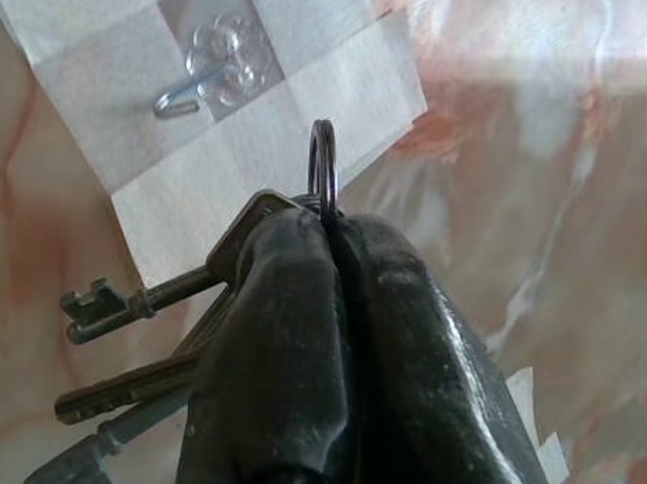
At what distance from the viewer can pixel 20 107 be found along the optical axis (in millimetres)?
125

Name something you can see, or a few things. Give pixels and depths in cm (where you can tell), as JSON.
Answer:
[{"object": "key ring", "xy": [324, 167]}, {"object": "small metal hook", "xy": [192, 85], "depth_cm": 14.4}]

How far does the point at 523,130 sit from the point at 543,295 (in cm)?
7.8

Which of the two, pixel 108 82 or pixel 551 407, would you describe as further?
pixel 551 407

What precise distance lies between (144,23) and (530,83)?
14.0 centimetres

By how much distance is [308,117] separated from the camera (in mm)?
165

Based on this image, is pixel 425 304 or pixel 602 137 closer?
pixel 425 304

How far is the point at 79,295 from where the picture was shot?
0.144m

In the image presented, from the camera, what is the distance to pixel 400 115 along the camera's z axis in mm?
182

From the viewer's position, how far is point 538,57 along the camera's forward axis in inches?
8.11

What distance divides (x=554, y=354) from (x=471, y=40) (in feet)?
0.512

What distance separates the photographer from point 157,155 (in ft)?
0.478

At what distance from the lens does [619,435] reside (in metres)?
0.336

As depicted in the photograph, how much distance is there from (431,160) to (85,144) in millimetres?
113

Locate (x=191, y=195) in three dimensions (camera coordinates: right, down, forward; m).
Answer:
(-0.037, -0.013, 0.154)

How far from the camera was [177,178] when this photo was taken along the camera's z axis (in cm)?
15.0

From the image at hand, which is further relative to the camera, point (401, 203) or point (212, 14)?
point (401, 203)

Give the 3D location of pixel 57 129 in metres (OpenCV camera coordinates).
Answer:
(-0.065, -0.027, 0.131)
